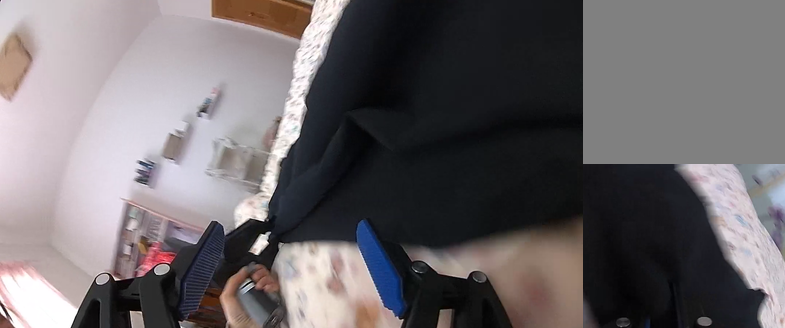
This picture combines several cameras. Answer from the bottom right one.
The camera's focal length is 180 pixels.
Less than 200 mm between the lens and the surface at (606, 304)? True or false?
true

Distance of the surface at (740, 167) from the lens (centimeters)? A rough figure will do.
It's roughly 202 cm from the lens.

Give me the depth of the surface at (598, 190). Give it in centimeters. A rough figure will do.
Its depth is about 13 cm.

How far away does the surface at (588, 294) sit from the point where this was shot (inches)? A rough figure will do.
Maybe 4 in.

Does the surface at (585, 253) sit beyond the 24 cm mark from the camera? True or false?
false

